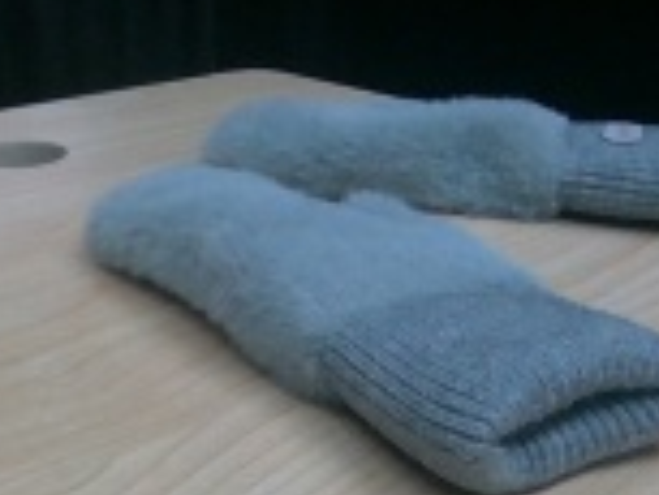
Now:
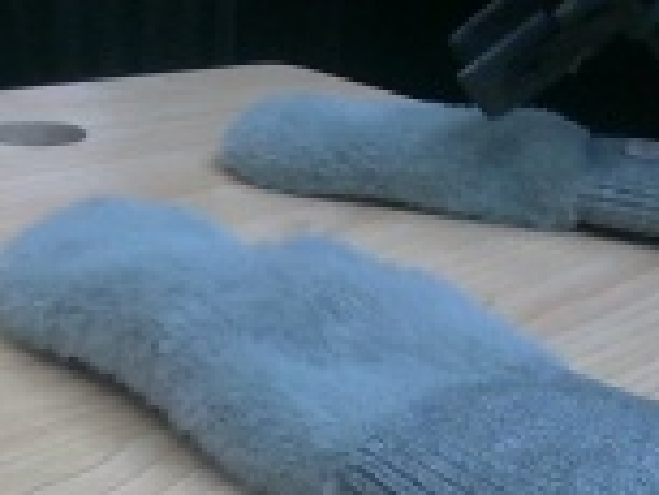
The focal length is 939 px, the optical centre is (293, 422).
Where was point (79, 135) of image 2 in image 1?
[60, 153]
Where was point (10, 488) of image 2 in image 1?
out of view
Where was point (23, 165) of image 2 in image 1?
[5, 187]
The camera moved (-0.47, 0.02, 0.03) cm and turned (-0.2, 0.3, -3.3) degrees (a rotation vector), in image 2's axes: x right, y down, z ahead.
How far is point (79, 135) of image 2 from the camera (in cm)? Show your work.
Match in image 1: (60, 153)
Lens distortion: small
With the camera's turn undone = (60, 153) rotated by (0.2, -0.3, 3.3) degrees = (71, 136)
Parallax in x = 71 - 79 = -8 px, too small to triangulate
Depth by eye: about 47.2 cm
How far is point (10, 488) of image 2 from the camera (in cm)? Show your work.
Match in image 1: out of view, so can't triangulate
Depth by eye: about 21.8 cm
